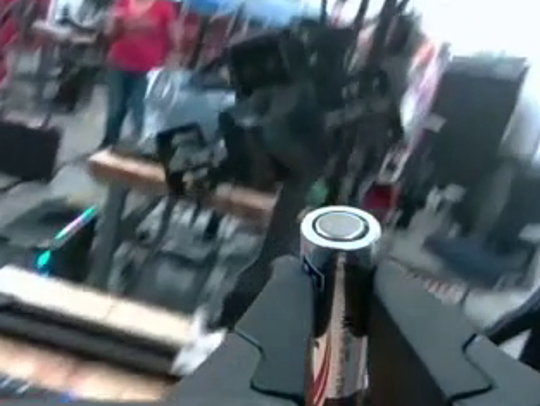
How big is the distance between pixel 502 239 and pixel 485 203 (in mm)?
252

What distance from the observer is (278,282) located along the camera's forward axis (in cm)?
9.4

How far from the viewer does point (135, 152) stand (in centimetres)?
193.8

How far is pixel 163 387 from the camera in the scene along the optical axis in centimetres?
71.8

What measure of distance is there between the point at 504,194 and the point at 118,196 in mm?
2457

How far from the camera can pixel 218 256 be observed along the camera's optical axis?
306.2 centimetres

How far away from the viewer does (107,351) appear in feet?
2.42

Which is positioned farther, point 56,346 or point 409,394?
point 56,346

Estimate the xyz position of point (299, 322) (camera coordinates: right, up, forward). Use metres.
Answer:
(0.004, -0.017, 0.078)

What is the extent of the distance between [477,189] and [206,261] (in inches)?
69.96

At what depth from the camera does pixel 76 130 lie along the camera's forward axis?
4.83 metres

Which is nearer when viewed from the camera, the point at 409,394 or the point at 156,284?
the point at 409,394

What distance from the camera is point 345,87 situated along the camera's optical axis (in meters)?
0.41

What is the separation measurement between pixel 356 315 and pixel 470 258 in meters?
3.35

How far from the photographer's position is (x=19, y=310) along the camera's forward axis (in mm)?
777

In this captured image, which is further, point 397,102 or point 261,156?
point 397,102

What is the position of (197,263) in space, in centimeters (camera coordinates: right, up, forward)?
(-37.6, -31.5, 295.4)
